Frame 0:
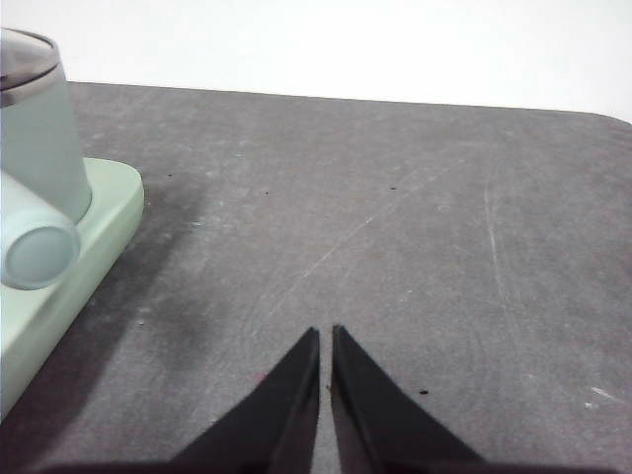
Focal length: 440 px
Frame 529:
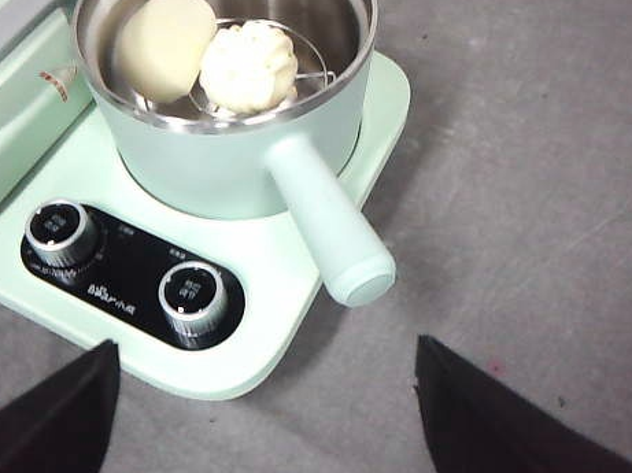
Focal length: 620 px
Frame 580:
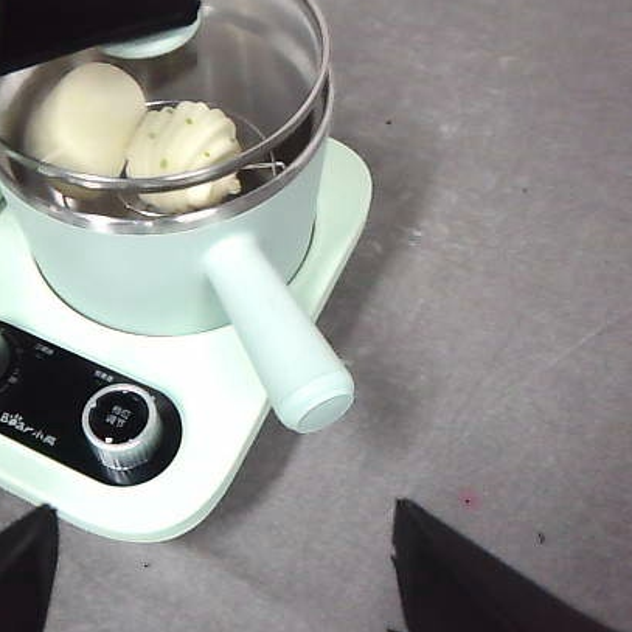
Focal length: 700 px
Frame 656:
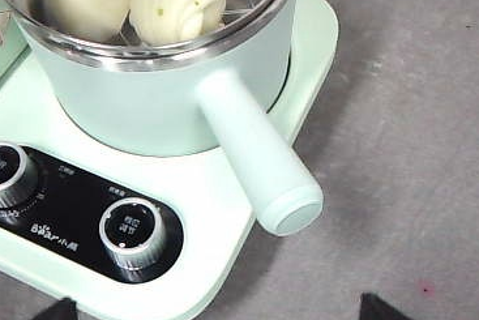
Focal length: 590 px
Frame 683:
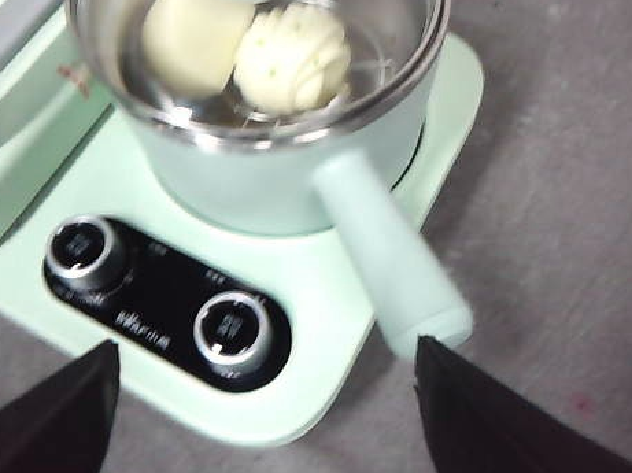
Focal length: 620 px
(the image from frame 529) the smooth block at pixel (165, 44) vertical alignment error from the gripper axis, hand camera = up 0.03 m
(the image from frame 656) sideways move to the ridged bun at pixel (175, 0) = left 0.02 m
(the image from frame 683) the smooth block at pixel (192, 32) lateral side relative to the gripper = left
